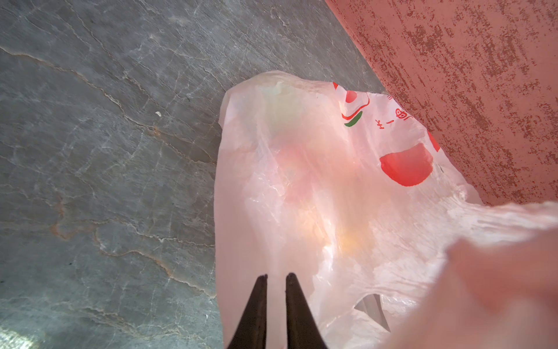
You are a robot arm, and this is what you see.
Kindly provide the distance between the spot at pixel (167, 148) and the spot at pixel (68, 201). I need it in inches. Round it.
3 inches or so.
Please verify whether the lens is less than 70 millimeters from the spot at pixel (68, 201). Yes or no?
No
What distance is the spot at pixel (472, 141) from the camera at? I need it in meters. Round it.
It's 0.54 meters away.
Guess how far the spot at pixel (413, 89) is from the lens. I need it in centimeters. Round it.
Roughly 53 centimeters.
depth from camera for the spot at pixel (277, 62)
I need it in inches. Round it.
I'd say 13 inches.
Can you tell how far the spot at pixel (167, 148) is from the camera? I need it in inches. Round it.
Looks like 8 inches.
